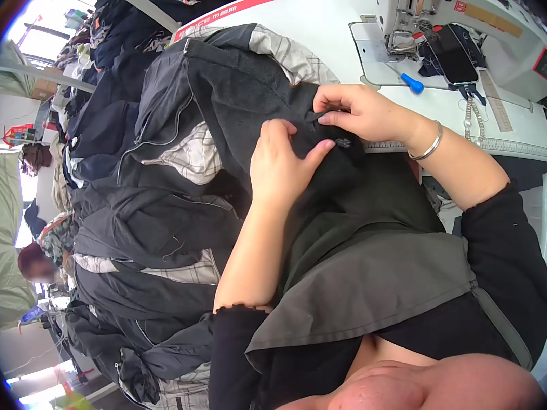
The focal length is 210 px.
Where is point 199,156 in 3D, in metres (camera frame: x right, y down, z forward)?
(-0.141, -0.091, 0.376)

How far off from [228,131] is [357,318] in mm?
316

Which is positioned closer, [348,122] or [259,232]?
[348,122]

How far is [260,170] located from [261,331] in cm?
20.0

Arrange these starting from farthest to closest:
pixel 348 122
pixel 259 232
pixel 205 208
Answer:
pixel 205 208, pixel 259 232, pixel 348 122

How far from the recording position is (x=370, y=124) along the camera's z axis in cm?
20.8

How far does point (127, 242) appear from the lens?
0.362 meters

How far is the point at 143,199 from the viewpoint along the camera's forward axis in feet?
1.320

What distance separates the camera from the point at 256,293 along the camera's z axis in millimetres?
300

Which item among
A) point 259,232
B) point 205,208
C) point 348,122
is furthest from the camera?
point 205,208

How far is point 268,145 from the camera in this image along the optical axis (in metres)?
0.269

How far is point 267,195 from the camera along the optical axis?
27.6 centimetres

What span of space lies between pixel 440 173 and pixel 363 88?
0.152m

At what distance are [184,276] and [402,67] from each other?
61.7 cm

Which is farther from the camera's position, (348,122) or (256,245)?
(256,245)

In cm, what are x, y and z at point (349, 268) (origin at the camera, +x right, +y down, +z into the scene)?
(9.0, 7.5, 23.0)

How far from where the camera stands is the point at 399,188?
363 mm

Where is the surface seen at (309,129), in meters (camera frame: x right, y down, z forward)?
(0.048, -0.103, 0.270)

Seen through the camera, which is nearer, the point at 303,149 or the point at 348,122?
the point at 348,122

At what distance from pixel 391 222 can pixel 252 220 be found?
0.258 metres

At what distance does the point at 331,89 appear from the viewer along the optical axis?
21.1cm

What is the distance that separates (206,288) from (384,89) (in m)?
0.524

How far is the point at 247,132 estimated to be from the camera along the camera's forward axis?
1.051 feet
